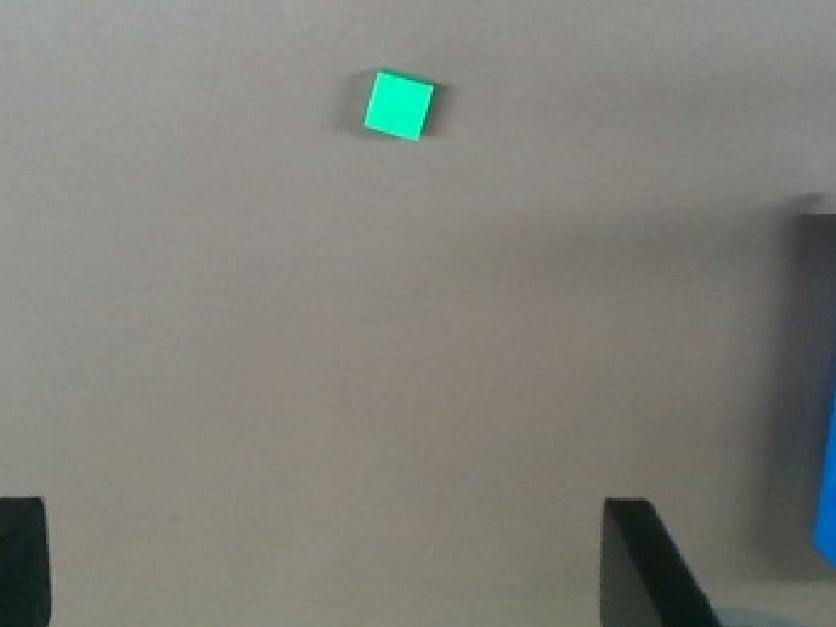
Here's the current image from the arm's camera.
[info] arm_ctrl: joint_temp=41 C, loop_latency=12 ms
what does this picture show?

a small green cube sits on a plain grayish surface, with dark gripper fingers at the bottom and part of a blue object at the right edge.

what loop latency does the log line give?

12 ms

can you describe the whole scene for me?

the view is of a mostly empty gray-brown surface with a bright green cube near the top. two dark gripper fingers poke in at the bottom, and something blue is partly cut off at the right edge. there's a dark shadow beside the blue thing.

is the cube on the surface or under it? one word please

on

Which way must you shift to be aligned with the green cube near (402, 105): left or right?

right

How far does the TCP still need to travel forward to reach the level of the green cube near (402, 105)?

0.418 metres

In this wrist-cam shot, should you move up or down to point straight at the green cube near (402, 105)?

up

